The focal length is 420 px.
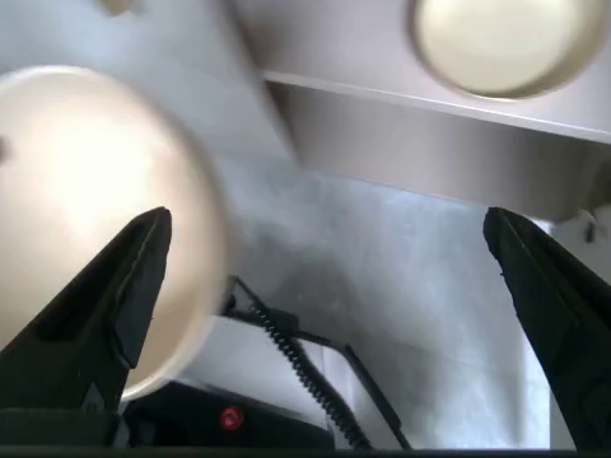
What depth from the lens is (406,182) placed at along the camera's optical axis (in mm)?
660

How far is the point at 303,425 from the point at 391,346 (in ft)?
0.883

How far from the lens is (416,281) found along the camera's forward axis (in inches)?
28.90

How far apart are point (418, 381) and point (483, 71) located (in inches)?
21.03

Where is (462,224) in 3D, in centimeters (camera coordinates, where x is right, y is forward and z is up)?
(27.9, 73.8, 0.8)

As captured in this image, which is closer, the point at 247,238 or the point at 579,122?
the point at 579,122

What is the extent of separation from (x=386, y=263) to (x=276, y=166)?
26.1 centimetres

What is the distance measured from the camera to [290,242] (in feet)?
2.540

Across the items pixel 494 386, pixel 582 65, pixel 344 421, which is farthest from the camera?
pixel 494 386

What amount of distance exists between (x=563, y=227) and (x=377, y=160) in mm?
279

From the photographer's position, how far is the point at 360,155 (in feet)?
2.185

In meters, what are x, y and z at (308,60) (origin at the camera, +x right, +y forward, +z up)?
(0.003, 0.373, 0.152)

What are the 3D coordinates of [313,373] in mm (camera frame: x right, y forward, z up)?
(10, 499, -174)

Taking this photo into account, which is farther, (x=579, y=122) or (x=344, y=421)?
(x=344, y=421)

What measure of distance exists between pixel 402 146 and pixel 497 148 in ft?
0.459

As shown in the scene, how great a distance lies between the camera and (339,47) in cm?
36.7

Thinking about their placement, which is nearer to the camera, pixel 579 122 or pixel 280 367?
pixel 579 122

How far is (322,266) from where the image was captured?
29.91 inches

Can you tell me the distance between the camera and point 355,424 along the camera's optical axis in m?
0.486

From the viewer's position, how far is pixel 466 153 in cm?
63.9

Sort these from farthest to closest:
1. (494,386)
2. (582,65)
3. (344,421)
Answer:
(494,386), (344,421), (582,65)

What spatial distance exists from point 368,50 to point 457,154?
0.334 m

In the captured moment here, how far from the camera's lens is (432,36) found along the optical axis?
359 mm
